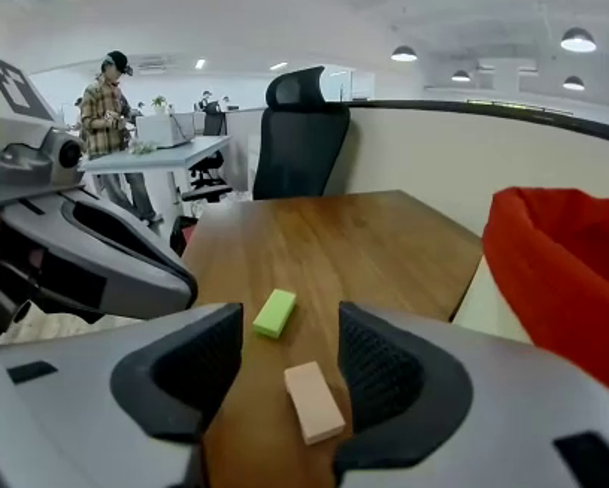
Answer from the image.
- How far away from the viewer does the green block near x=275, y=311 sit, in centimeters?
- I'd say 27.5 centimeters.
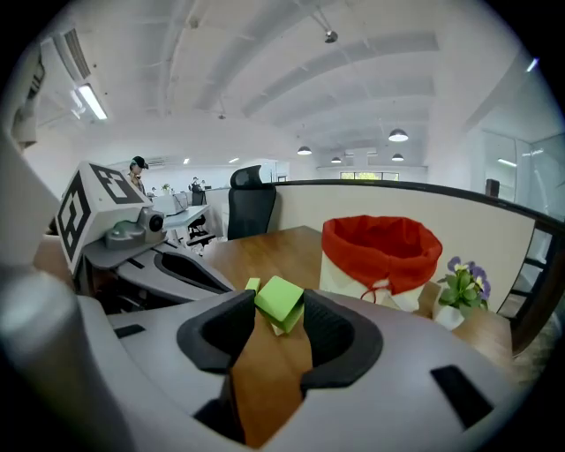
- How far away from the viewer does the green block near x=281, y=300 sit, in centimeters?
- I'd say 10.1 centimeters.
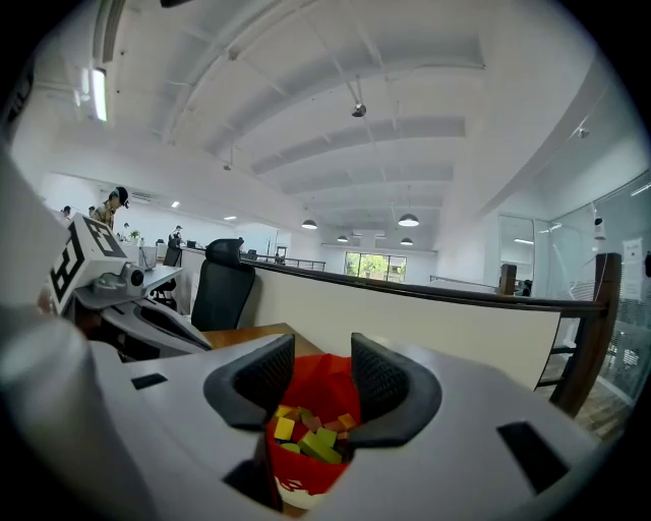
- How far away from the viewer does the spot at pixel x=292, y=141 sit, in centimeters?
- I'd say 292.3 centimeters.
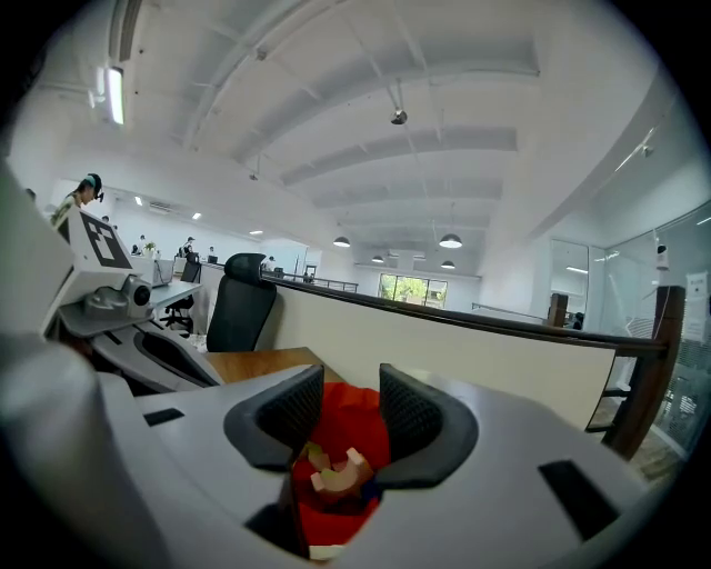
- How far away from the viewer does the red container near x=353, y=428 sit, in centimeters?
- I'd say 18.4 centimeters.
